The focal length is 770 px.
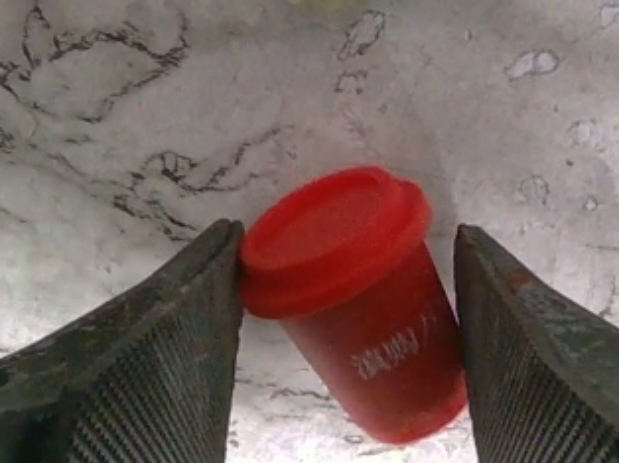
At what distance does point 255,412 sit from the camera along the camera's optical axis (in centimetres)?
16.3

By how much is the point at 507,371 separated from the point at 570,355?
0.041 feet

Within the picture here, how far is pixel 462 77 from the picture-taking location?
0.491 feet

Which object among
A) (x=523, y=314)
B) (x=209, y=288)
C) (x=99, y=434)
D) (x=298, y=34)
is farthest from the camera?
(x=298, y=34)

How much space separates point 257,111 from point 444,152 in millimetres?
38

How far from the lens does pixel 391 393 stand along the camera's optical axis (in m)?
0.134

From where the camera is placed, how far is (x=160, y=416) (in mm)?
95

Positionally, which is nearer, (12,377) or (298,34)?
(12,377)

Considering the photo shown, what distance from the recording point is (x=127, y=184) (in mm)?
153

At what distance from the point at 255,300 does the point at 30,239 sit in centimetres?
5.2

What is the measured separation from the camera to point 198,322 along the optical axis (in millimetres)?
112

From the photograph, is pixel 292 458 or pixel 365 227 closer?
pixel 365 227

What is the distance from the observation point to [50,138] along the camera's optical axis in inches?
5.96

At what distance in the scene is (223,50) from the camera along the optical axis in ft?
0.486

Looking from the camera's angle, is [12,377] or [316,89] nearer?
[12,377]

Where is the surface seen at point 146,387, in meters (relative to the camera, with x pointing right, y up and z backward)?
(-0.018, -0.017, -0.089)

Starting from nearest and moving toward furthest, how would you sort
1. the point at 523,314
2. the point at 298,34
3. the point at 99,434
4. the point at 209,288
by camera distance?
the point at 99,434, the point at 523,314, the point at 209,288, the point at 298,34

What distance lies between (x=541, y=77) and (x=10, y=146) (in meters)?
0.105

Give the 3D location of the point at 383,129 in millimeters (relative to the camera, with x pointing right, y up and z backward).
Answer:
(15, 20, -152)

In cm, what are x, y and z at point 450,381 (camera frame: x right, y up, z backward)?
(2.5, -2.6, -13.8)

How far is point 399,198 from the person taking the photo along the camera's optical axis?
0.130 m

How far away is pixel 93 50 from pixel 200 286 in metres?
0.060
